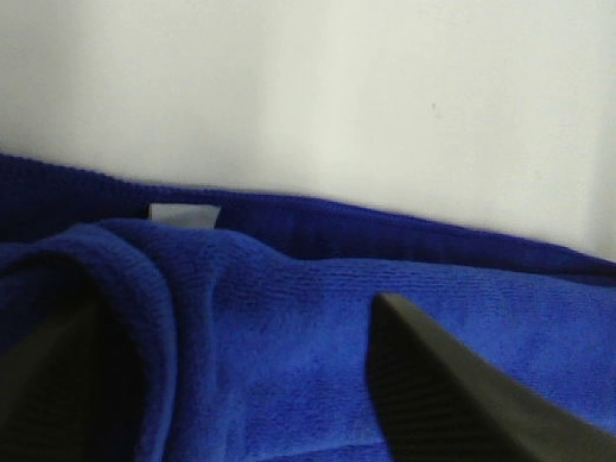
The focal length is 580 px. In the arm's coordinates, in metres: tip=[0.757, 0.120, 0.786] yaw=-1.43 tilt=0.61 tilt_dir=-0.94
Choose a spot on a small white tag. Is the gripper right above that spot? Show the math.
Small white tag: at (183, 213)
Spot straight below the gripper: (196, 317)
Error right in the image ≈ 0.019 m (as if seen from straight overhead; perspective puts the point's pixel left of the landing spot)
Error up in the image ≈ 0.018 m
Image right, in the arm's axes = (cos(yaw), sin(yaw)) = (cos(-1.43), sin(-1.43)) = (0.140, -0.990)
Image up, in the arm's axes = (-sin(yaw), cos(yaw)) = (0.990, 0.140)
Move = error right · image right + error up · image up = 0.019 · (0.140, -0.990) + 0.018 · (0.990, 0.140) = (0.020, -0.016) m
Target = tip + move = (0.757, 0.120) + (0.020, -0.016) = (0.777, 0.104) m
Distance to move = √(0.020² + (-0.016)²) = 0.026 m
Lined up (within 0.02 m)? 0.026 ≥ 0.02, so no
